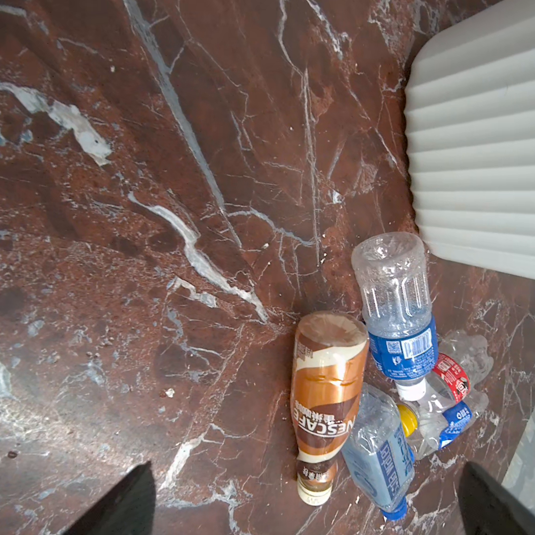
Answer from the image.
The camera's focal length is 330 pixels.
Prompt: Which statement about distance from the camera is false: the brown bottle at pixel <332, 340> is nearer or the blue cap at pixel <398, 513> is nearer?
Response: the blue cap is nearer

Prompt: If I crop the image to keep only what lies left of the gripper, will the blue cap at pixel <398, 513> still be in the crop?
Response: no

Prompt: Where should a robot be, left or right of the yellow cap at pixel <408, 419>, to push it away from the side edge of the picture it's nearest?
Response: right

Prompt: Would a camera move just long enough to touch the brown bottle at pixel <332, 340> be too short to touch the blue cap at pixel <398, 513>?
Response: yes

